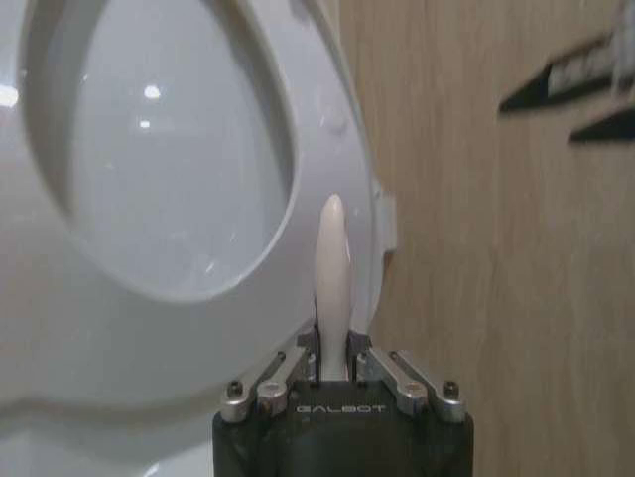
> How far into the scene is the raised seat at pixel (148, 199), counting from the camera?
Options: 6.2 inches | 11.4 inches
11.4 inches
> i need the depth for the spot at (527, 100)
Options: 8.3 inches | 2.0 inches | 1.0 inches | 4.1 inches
8.3 inches
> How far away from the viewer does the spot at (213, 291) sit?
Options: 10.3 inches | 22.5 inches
10.3 inches
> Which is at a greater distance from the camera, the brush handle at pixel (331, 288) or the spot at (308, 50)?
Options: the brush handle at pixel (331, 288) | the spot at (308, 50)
the spot at (308, 50)
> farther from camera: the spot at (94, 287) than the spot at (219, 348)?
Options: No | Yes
No
